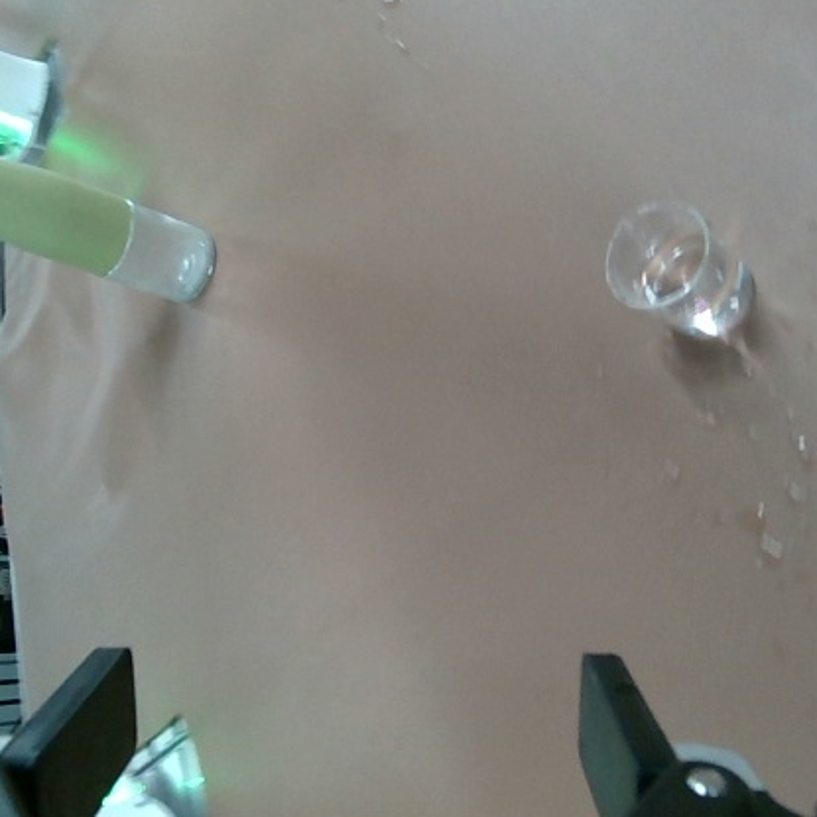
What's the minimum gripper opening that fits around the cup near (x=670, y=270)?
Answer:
About 5.1 centimetres.
